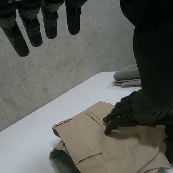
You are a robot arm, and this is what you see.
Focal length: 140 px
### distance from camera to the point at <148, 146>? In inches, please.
10.3 in

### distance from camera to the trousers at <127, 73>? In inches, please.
25.4 in

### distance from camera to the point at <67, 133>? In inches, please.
13.3 in

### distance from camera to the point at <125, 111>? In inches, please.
11.8 in

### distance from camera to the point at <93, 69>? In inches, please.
39.2 in

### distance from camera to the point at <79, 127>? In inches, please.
14.2 in

